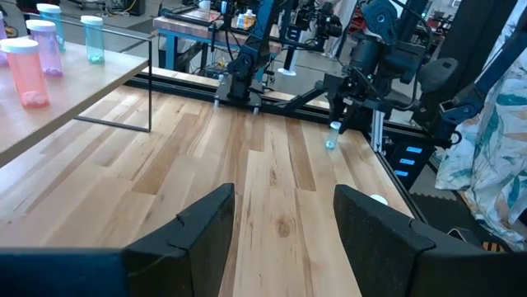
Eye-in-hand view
- In this picture, how far from the camera is the pink bottle near (20, 48) (mm)?
- 247 millimetres.
- is the pink bottle near (20, 48) more right than the gripper fingers
Return a boolean.
- False
- For alignment with the pink bottle near (20, 48), how much vertical motion in the tool frame does the gripper need (mm)?
- Up 61 millimetres.
